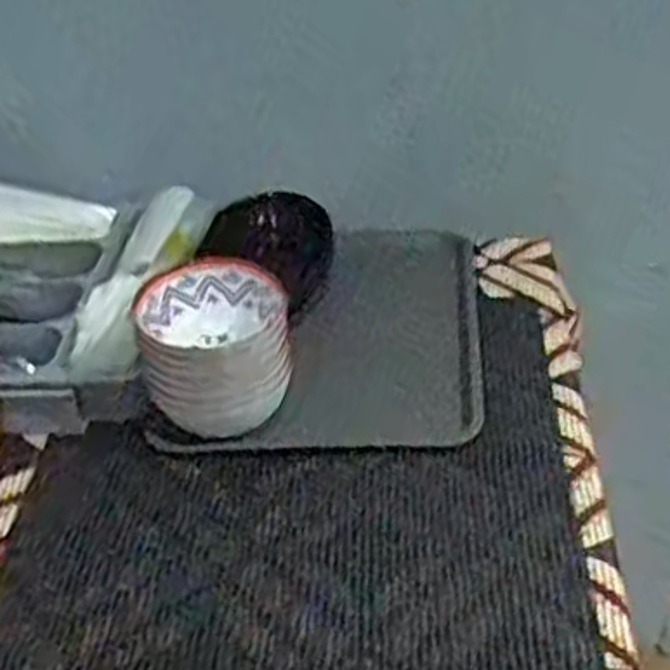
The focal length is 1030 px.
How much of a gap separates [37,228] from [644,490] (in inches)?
46.33

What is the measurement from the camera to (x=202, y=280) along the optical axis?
0.897 m

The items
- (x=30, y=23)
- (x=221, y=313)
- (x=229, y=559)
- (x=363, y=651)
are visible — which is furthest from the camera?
(x=30, y=23)

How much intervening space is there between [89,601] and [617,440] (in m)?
1.174

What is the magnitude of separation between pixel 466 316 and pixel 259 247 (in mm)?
292

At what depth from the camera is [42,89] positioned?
1204 millimetres

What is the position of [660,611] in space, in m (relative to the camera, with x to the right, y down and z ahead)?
(0.570, 0.485, 1.755)

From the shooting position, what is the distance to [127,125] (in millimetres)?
1237

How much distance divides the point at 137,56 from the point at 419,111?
0.318 meters

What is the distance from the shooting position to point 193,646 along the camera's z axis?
0.710 meters

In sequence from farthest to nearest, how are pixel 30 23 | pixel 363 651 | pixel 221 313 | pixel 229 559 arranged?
pixel 30 23 > pixel 221 313 > pixel 229 559 > pixel 363 651

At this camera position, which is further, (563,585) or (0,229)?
(0,229)

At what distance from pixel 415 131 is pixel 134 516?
1.672ft

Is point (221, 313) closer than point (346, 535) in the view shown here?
No

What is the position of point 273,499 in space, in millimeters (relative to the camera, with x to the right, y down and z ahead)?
(-49, 131, 822)

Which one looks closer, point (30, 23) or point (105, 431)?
point (105, 431)

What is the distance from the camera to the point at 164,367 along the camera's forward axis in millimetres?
859

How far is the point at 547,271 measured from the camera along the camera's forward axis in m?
1.098

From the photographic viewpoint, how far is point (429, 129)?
108.6 centimetres

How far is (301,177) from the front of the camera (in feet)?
4.196

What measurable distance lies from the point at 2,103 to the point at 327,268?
42.1cm

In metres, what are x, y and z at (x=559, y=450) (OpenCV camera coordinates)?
(0.186, 0.095, 0.839)

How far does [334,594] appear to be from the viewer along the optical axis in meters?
0.730
